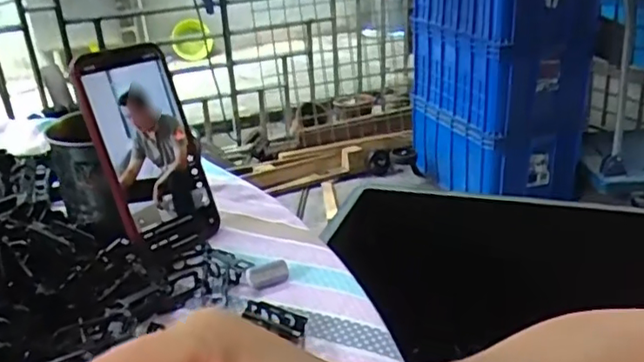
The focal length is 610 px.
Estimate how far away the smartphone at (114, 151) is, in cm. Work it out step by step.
Edge pixels: (107, 49), (177, 246)
Actual size across the view ≈ 16.0 cm
Size in the image = sqrt((177 - 107)^2 + (246 - 49)^2) = 209 px
Depth = focal length * actual size / size in the image = 610 * 16.0 / 209 = 46.7 cm
